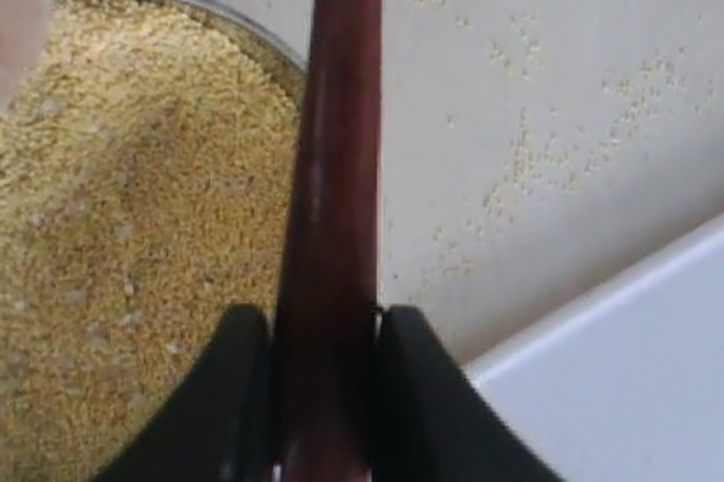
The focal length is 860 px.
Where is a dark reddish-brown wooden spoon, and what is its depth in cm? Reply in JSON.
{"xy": [326, 283], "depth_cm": 10.8}
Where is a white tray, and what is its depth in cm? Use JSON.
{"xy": [709, 395], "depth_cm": 38.7}
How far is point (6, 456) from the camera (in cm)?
20.8
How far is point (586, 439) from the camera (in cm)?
36.1
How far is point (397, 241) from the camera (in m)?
0.299
